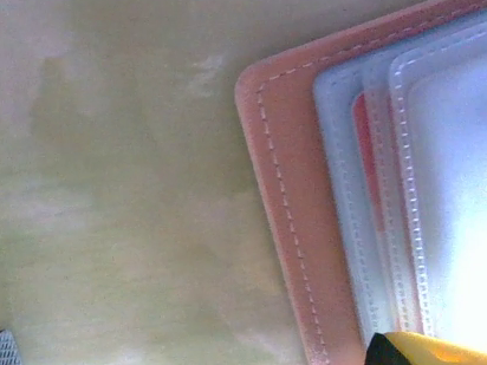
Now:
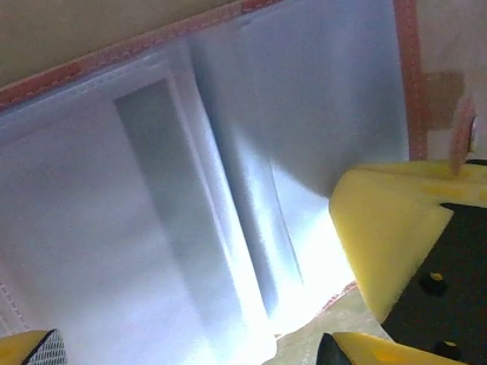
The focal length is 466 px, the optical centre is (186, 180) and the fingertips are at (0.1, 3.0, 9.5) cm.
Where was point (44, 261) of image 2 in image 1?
[471, 203]
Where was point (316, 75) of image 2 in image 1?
out of view
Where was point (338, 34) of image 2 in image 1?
out of view
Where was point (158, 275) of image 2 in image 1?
out of view
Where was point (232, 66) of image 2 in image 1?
out of view
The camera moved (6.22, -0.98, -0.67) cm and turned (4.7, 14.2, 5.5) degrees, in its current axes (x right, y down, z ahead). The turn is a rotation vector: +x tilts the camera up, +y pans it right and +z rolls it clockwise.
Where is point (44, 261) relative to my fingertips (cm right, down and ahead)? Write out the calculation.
Same point in image 1: (471, 203)
Lens distortion: small
Without the rotation = (471, 203) rotated by (-4.7, -14.2, -5.5) degrees = (334, 218)
Disparity in x = 334 - 44 = 290 px
Pixels from centre = 334 - 186 = 148 px
Depth = (focal length × move right - pixels from centre × move ahead) / disparity = (466 × 6.22 - 148 × (-0.67)) / 290 = (2898.52 - (-99.16)) / 290 = 2997.68 / 290 = 10.3 cm
Right of the camera = (x - centre x) × depth / focal length = (44 - 186) × 10.3 / 466 = -3.1 cm
Down from the camera = (y - centre y) × depth / focal length = (261 - 180) × 10.3 / 466 = 1.8 cm
From the fingertips = (right, down, depth) - fingertips = (-3.1, 1.8, 10.3) - (0.1, 3.0, 9.5) = (-3.2, -1.2, 0.8) cm
Between the fingers? maybe
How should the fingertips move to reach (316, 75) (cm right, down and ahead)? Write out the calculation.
Same point in image 1: out of view, so can't triangulate
Depth ≈ 12.6 cm
Right of the camera = (x - centre x) × depth / focal length = (316 - 186) × 12.6 / 466 = 3.5 cm
Down from the camera = (y - centre y) × depth / focal length = (75 - 180) × 12.6 / 466 = -2.8 cm
From the fingertips = (right, down, depth) - fingertips = (3.5, -2.8, 12.6) - (0.1, 3.0, 9.5) = (3.4, -5.8, 3.1) cm
Between the fingers? no
